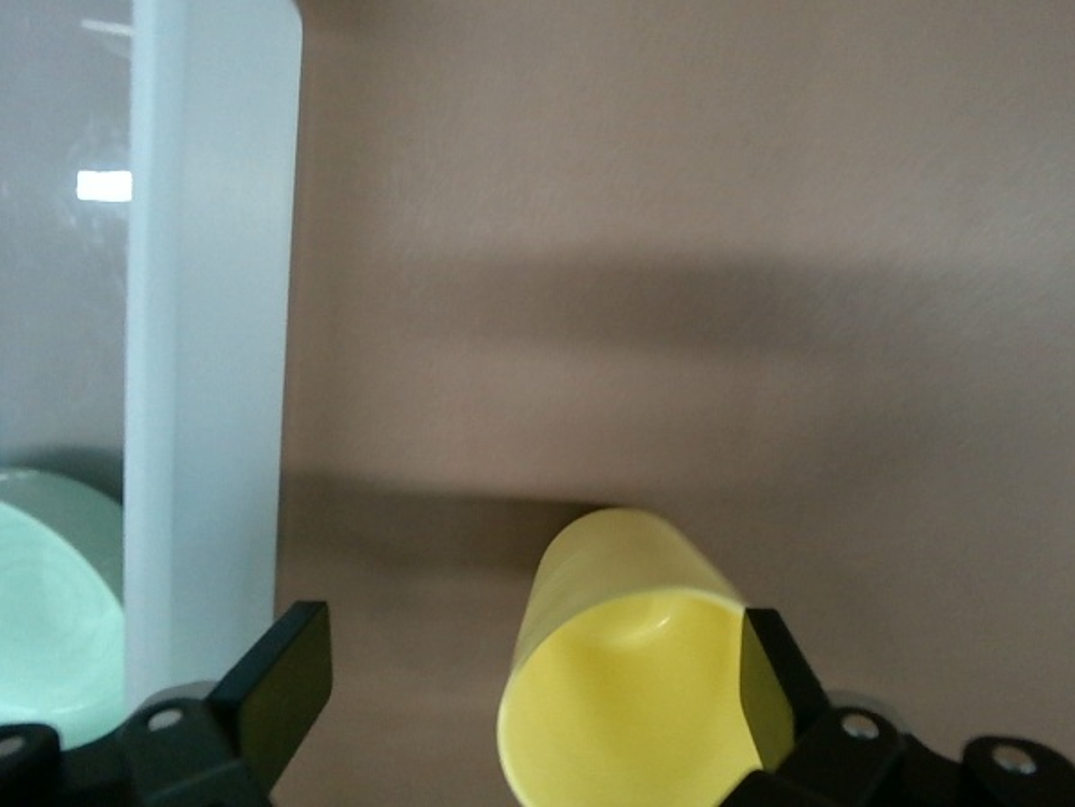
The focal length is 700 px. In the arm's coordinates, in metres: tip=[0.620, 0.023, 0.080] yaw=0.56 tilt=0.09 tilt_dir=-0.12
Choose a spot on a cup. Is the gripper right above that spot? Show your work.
Cup: at (622, 674)
Going straight down, the gripper lands at: (537, 622)
Error right in the image ≈ 0.029 m
Error up in the image ≈ -0.051 m
Image right, in the arm's axes = (cos(yaw), sin(yaw)) = (cos(0.56), sin(0.56)) = (0.847, 0.531)
Image up, in the arm's axes = (-sin(yaw), cos(yaw)) = (-0.531, 0.847)
Move = error right × image right + error up × image up = 0.029 × (0.847, 0.531) + (-0.051) × (-0.531, 0.847) = (0.052, -0.028) m
New position = tip + move = (0.620, 0.023) + (0.052, -0.028) = (0.672, -0.005) m
Distance to move = √(0.052² + (-0.028)²) = 0.059 m
Lined up (within 0.02 m)? 0.059 ≥ 0.02, so no
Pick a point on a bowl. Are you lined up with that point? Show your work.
Bowl: at (56, 589)
Going straight down, the gripper lands at: (537, 622)
Error right in the image ≈ -0.165 m
Error up in the image ≈ -0.016 m, ignoring height (the point only appears above the landing spot because of the viewpoint)
Image right, in the arm's axes = (cos(yaw), sin(yaw)) = (cos(0.56), sin(0.56)) = (0.847, 0.531)
Image up, in the arm's axes = (-sin(yaw), cos(yaw)) = (-0.531, 0.847)
Move = error right × image right + error up × image up = -0.165 × (0.847, 0.531) + (-0.016) × (-0.531, 0.847) = (-0.131, -0.101) m
New position = tip + move = (0.620, 0.023) + (-0.131, -0.101) = (0.489, -0.078) m
Distance to move = √((-0.131)² + (-0.101)²) = 0.165 m
Lined up (within 0.02 m)? 0.165 ≥ 0.02, so no
